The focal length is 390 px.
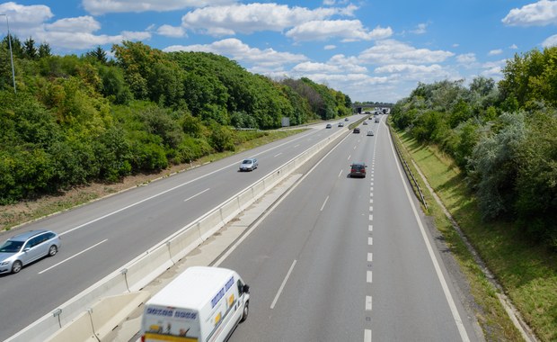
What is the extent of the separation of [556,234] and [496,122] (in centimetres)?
1442

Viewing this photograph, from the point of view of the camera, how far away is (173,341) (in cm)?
845

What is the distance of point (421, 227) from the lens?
20.4 metres

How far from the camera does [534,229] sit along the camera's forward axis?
1535cm

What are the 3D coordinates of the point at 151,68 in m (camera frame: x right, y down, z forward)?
(-23.38, -18.76, 71.12)

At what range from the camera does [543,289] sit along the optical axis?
1271 cm

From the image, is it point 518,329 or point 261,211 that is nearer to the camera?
point 518,329

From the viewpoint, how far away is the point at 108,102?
51.0 meters

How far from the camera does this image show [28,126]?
3053 cm

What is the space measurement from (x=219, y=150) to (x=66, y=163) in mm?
26853

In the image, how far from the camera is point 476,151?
23.1 metres

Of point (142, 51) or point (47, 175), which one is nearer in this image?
point (47, 175)

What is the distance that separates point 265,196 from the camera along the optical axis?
1095 inches

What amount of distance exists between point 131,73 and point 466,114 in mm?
54782

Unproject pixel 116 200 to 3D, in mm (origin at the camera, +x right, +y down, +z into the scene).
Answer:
(-12012, 2163, 28641)

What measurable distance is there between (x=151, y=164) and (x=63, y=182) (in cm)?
927

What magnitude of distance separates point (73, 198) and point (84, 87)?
93.3 feet

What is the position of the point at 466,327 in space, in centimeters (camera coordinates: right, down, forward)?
(525, 435, 1079)

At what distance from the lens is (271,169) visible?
4103cm

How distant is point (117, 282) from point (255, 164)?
3007 cm

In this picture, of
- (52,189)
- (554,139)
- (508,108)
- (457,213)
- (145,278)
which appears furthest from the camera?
(508,108)

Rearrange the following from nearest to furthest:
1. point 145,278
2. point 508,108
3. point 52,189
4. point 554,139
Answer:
point 145,278
point 554,139
point 52,189
point 508,108

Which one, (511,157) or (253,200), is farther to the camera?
(253,200)
